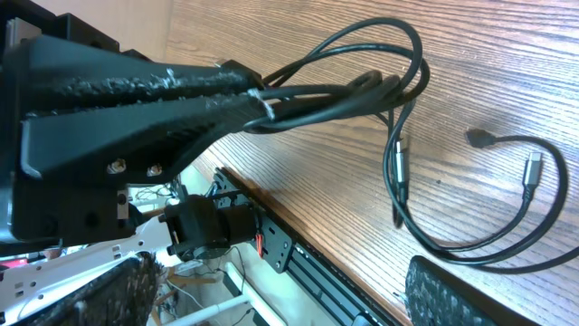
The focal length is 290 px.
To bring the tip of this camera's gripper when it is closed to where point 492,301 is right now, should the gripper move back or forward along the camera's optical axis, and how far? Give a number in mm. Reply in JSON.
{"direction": "back", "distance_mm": 30}

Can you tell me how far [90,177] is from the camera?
0.355 feet

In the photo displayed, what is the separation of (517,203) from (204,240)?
13.90 inches

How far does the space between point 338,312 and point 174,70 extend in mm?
378

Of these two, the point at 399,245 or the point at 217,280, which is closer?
the point at 399,245

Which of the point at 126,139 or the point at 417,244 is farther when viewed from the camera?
the point at 417,244

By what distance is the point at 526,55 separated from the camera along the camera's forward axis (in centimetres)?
25.9

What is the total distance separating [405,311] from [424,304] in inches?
12.15

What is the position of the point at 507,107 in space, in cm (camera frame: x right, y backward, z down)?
(20.4, -27.0, -5.0)

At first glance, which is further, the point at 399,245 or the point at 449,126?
the point at 399,245

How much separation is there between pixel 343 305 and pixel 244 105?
35.7 cm

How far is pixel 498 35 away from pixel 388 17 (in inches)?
4.71

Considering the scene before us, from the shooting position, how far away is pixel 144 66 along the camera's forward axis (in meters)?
0.100

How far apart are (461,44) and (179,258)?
16.64 inches

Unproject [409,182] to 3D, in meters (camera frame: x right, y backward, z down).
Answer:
(0.141, -0.337, 0.024)

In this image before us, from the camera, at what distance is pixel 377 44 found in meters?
0.354

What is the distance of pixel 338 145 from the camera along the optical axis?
1.329 ft

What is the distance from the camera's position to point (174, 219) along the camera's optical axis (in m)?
0.399

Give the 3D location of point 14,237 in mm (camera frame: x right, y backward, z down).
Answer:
(-86, -92, 24)

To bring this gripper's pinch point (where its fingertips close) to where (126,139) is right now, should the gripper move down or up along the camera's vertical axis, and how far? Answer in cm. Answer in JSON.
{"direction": "up", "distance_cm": 4.2}

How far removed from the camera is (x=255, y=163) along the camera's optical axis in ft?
1.764

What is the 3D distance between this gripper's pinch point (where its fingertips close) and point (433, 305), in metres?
0.043

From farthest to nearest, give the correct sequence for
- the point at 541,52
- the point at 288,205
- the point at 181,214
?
1. the point at 288,205
2. the point at 181,214
3. the point at 541,52

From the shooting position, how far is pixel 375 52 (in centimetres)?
36.3

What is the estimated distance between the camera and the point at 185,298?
2.582m

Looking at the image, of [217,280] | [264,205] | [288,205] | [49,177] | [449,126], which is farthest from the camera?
[217,280]

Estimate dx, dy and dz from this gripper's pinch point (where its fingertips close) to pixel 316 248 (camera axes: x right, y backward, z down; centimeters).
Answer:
(4.4, -34.3, 9.5)
